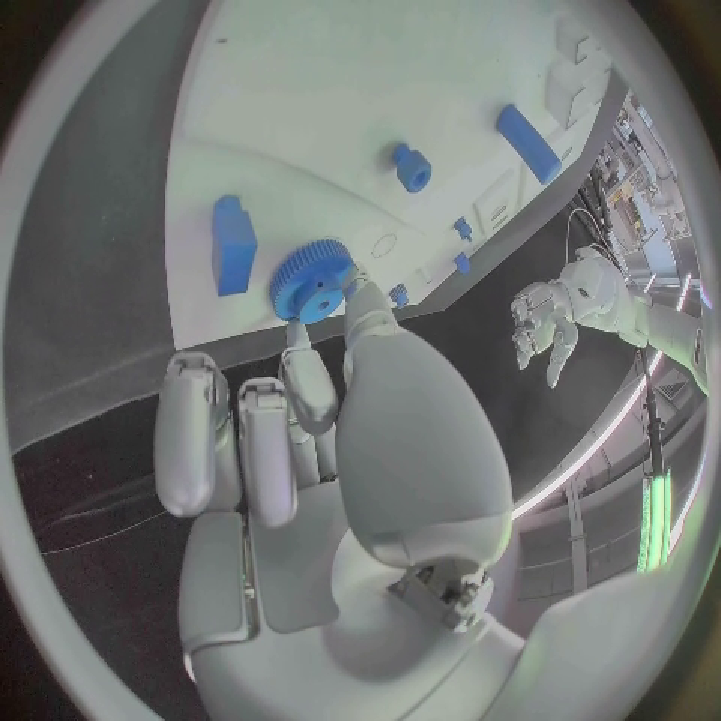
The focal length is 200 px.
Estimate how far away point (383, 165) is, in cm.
7.1
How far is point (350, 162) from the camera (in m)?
0.063
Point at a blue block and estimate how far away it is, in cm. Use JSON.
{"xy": [232, 245], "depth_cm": 5.2}
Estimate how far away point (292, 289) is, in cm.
11.2
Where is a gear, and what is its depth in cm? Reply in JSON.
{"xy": [311, 280], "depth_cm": 11.4}
